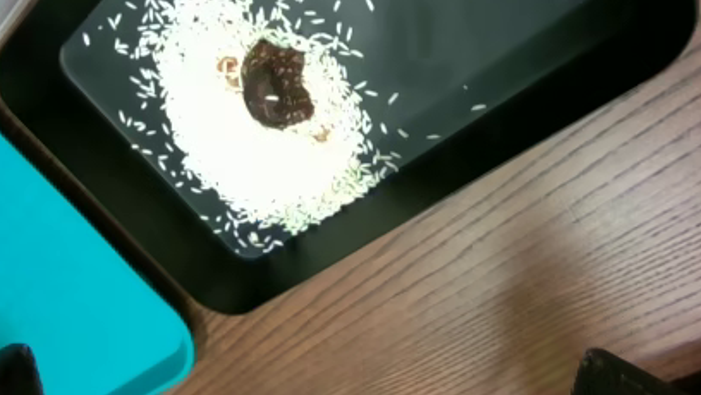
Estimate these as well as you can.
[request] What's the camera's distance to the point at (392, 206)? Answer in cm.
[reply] Estimated at 28.6 cm.
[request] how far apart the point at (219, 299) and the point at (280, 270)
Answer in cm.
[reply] approx 3.9 cm
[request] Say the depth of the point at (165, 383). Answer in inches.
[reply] Estimated at 15.2 in.
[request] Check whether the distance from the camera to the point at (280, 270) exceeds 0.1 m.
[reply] yes
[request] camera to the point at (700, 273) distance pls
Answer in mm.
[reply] I'd estimate 297 mm.
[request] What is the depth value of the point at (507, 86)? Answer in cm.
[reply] I'd say 26.3 cm.
